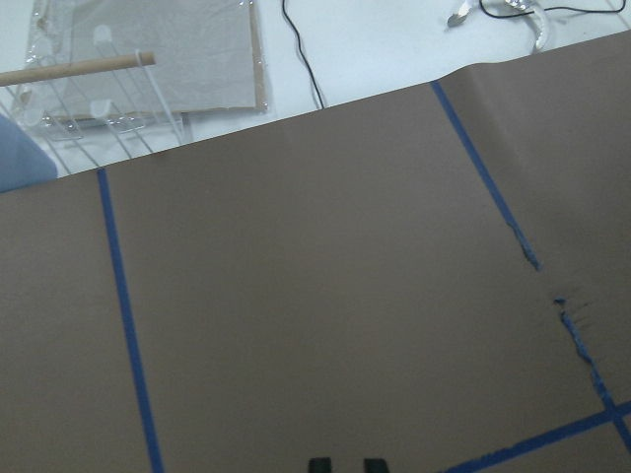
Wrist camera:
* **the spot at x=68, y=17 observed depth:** 715 mm
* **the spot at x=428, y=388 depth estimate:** 423 mm
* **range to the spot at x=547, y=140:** 524 mm
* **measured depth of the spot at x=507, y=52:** 704 mm
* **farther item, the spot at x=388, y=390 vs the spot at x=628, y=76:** the spot at x=628, y=76
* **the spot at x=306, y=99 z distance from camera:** 670 mm
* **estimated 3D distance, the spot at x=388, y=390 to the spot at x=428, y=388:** 37 mm
